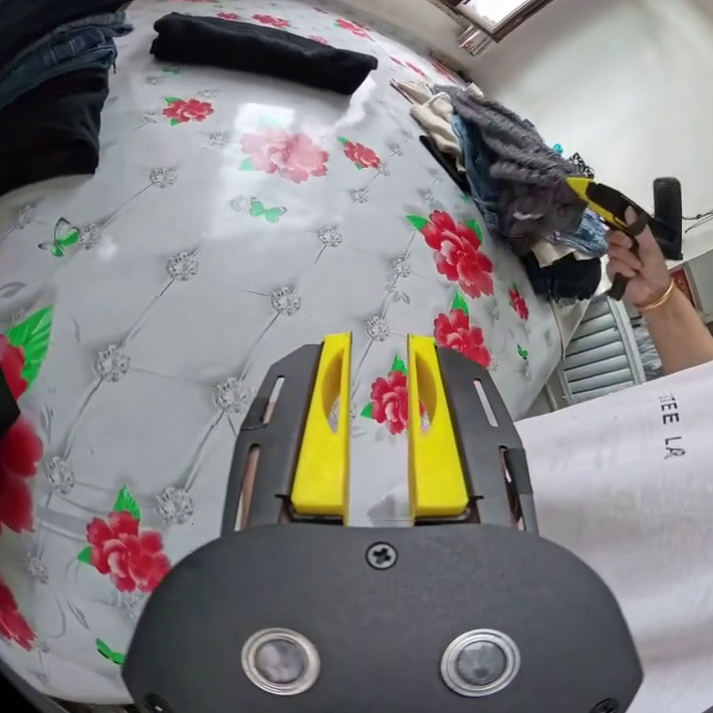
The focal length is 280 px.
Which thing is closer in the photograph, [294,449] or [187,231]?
[294,449]

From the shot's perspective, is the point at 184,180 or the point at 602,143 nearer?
the point at 184,180

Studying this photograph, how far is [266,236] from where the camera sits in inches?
11.43

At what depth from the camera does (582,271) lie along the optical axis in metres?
0.571

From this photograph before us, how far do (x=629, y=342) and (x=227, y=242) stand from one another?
213.7cm

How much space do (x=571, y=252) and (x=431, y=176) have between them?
1.318 ft

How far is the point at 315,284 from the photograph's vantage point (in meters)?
0.304

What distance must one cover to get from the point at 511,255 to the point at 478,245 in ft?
0.453

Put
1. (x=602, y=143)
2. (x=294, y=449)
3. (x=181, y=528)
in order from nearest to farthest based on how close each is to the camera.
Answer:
(x=294, y=449) < (x=181, y=528) < (x=602, y=143)

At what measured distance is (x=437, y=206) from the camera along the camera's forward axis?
476 millimetres

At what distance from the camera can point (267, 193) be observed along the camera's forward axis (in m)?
0.305

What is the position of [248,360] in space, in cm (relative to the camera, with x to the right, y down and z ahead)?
(-9.9, 0.4, 25.0)

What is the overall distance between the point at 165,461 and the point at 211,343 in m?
0.107

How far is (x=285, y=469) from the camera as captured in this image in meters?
0.071

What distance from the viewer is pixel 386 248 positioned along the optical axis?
37.2 cm

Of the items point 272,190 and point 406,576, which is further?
point 272,190

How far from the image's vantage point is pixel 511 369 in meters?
0.436

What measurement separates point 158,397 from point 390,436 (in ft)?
0.737

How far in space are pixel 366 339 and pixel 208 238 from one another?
20.2cm

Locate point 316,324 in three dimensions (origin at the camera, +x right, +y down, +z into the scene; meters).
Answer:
(-0.042, -0.033, 0.293)

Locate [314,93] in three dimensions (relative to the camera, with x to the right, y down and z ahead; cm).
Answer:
(-10.1, -52.4, 41.7)

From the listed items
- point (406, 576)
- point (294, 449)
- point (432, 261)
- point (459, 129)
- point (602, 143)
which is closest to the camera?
point (406, 576)

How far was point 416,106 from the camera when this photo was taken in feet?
1.901
